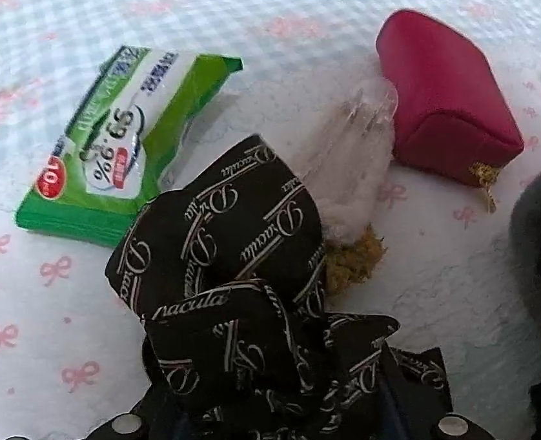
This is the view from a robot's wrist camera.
Operator: How far does the spot at pixel (x=363, y=354) lie from the point of view of this shot? Tell me briefly.
Robot: 0.091 meters, roughly.
Operator: need distance the spot at pixel (x=394, y=68) to the spot at pixel (x=363, y=354)
Tell me briefly.
Robot: Straight line: 0.144 meters.
Operator: what is distance of the spot at pixel (x=439, y=196) to the camera
Answer in a sentence.
Robot: I'd say 0.164 meters.
